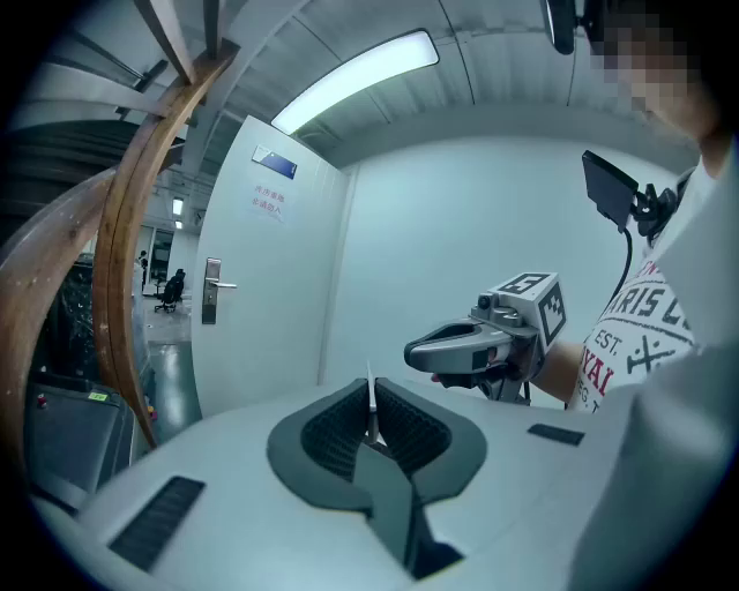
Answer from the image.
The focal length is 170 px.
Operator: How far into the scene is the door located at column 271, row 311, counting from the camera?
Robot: 39.5in.
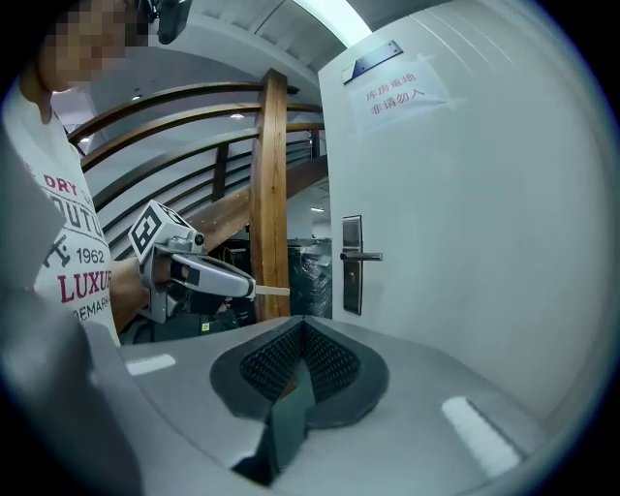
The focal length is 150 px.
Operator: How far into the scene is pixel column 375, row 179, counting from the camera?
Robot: 16.1in.
